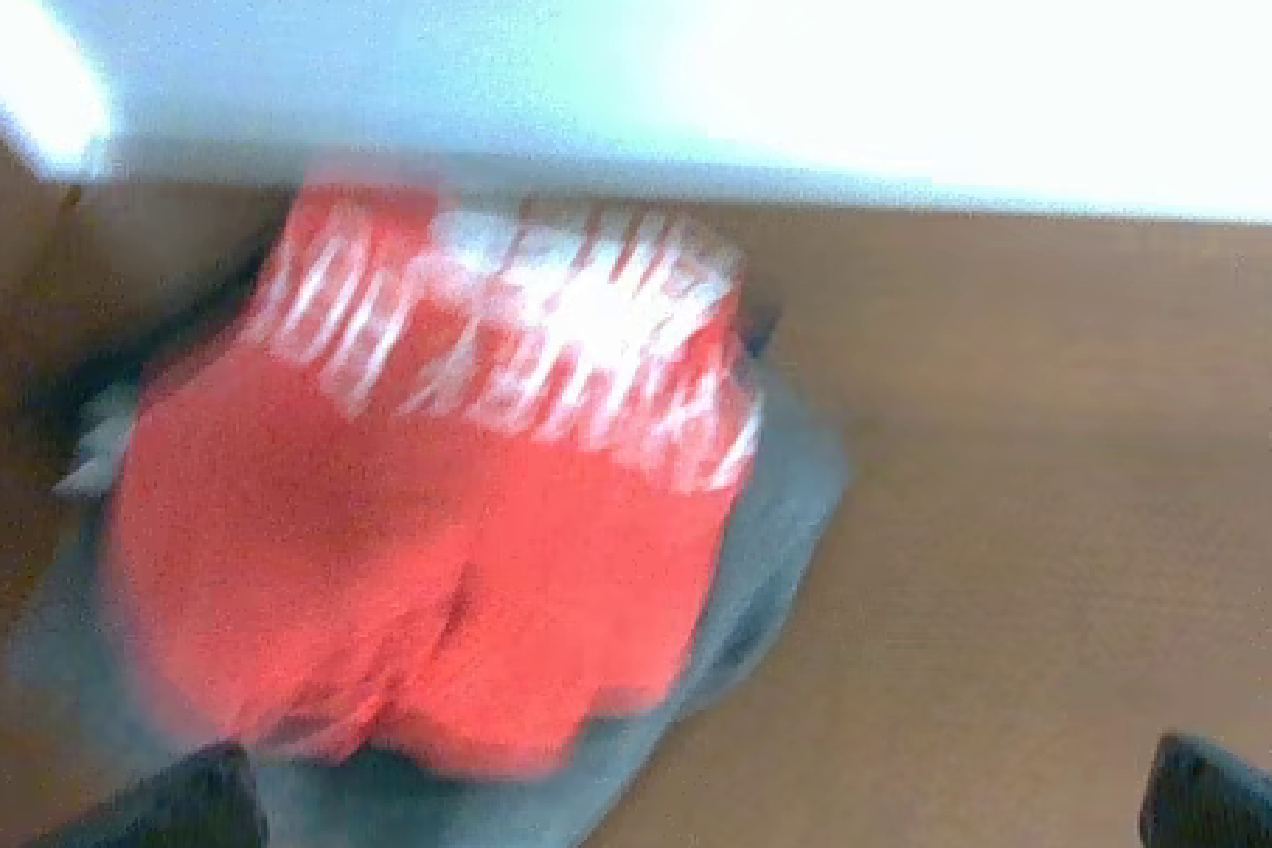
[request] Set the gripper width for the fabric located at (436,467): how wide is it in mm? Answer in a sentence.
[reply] In reality, the fabric located at (436,467) is 205mm wide.
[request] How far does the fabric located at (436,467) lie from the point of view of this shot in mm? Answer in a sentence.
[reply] The distance from the camera to the fabric located at (436,467) is 294mm.
